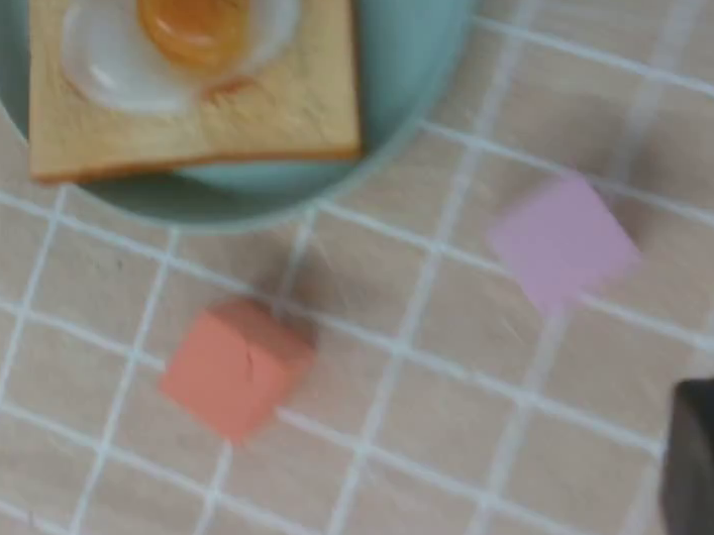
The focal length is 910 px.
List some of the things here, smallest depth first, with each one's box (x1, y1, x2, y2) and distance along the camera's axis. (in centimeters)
- purple cube: [488, 173, 639, 317]; 27.8 cm
- orange cube: [160, 299, 314, 443]; 30.5 cm

